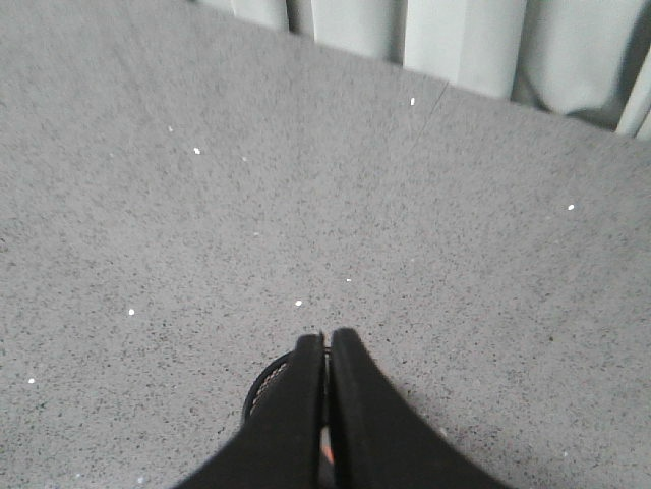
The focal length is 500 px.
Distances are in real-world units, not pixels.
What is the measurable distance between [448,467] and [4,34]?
796 mm

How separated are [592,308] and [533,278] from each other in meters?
0.051

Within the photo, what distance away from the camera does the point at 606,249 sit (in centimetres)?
45.1

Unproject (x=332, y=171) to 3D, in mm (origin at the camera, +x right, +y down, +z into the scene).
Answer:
(3, -64, 513)

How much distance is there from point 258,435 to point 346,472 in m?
0.015

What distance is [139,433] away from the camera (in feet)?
1.232

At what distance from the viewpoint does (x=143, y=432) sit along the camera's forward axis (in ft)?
1.233

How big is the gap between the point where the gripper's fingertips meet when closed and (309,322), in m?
0.307

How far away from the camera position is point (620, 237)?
0.457 meters

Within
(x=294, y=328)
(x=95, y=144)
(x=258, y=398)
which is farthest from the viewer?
(x=95, y=144)

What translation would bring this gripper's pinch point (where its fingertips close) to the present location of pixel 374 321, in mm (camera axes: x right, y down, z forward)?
(38, 42, 303)

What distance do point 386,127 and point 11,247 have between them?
389mm

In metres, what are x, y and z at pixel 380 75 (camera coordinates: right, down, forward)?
(0.061, -0.186, 0.590)

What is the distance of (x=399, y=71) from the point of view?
1.941 ft

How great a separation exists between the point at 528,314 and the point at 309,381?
0.374m

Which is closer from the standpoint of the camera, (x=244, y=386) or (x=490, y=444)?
(x=490, y=444)

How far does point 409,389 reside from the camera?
0.388 m

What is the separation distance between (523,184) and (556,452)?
247mm

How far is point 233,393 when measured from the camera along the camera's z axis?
39.0 centimetres

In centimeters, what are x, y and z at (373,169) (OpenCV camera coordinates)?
(4.6, -6.6, 51.3)

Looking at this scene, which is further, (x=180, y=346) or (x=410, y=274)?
(x=410, y=274)

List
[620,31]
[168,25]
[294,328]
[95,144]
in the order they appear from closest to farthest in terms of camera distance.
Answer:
1. [294,328]
2. [620,31]
3. [95,144]
4. [168,25]

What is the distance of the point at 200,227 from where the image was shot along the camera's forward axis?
47.8 cm

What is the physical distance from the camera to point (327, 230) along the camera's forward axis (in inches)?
18.59

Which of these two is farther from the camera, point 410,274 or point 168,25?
point 168,25

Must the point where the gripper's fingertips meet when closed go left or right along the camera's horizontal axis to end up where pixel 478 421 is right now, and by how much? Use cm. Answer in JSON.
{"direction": "right", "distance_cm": 11.0}

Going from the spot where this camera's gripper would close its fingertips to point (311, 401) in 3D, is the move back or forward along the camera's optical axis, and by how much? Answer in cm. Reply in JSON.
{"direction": "back", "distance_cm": 3.5}
